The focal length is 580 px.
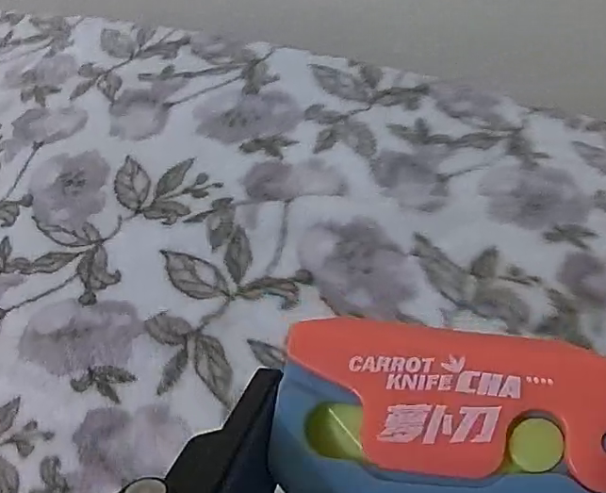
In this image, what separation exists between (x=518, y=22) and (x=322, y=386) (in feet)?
1.300

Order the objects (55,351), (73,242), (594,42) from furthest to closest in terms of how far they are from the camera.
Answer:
(594,42) > (73,242) > (55,351)

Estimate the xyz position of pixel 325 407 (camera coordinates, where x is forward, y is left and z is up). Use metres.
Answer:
(0.106, -0.003, -0.030)

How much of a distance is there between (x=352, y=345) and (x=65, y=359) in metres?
0.244

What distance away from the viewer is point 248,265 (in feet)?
1.111

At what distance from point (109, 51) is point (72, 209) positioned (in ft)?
0.605

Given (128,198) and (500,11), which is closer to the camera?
(128,198)

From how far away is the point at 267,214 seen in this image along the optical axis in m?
0.359

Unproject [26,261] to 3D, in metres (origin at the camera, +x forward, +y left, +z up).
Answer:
(0.344, 0.181, -0.011)

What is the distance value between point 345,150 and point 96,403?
0.757 ft

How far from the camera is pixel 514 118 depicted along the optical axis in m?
0.412

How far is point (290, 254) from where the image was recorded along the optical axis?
0.341 meters

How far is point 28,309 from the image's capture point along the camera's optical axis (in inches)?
12.71

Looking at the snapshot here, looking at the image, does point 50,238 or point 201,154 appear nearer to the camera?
point 50,238

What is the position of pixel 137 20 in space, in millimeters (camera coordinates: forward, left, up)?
(530, 175, 217)

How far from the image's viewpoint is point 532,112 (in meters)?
0.414

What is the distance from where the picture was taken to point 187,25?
51.7 cm

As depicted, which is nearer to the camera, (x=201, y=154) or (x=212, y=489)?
(x=212, y=489)

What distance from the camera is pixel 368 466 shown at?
99 mm

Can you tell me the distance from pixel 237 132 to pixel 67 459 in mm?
247

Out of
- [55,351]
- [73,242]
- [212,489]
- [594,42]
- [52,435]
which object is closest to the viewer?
[212,489]

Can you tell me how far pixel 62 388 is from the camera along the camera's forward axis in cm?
29.3

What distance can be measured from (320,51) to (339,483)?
1.454 feet
